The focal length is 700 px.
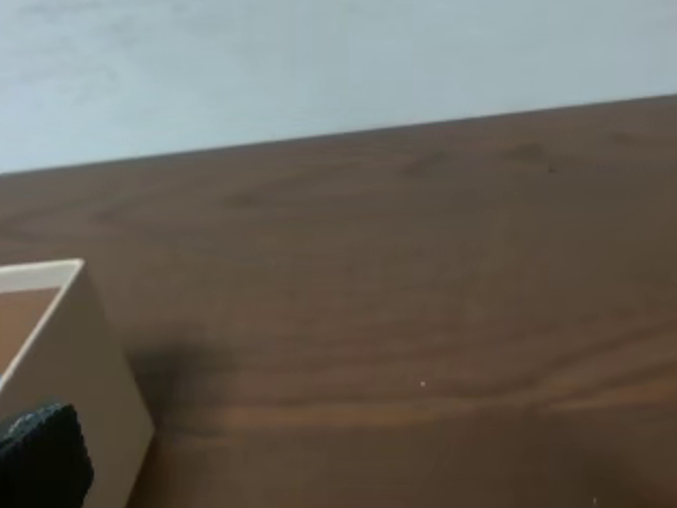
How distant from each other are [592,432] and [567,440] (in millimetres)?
13

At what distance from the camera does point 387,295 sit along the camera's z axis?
41.0 centimetres

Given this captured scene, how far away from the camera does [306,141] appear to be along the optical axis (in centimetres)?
60.9

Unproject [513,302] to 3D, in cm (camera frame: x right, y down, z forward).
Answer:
(9.9, 2.7, 38.4)

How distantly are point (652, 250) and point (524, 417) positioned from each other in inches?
6.02

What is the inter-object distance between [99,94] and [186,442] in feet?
1.208

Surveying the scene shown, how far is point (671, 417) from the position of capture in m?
0.300

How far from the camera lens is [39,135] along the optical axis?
2.062 feet

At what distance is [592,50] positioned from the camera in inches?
21.77

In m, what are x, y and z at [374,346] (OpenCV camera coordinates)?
(0.020, 0.049, 0.374)

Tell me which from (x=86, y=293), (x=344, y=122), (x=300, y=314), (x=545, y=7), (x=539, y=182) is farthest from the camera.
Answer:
(x=344, y=122)

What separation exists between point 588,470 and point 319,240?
0.241 metres

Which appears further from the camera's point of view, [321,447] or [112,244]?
[112,244]

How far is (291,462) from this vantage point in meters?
0.322

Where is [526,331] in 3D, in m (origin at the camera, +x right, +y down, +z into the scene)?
(0.100, 0.041, 0.362)

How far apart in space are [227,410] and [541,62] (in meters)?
0.387

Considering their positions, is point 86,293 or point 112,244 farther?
point 112,244

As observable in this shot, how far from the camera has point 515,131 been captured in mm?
562

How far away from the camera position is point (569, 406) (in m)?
0.316

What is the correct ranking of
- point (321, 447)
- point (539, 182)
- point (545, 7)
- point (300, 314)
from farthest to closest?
point (545, 7) → point (539, 182) → point (300, 314) → point (321, 447)

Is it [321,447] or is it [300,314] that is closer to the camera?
[321,447]

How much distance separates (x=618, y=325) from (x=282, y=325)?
18.5 centimetres

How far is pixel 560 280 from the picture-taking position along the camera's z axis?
0.392 meters
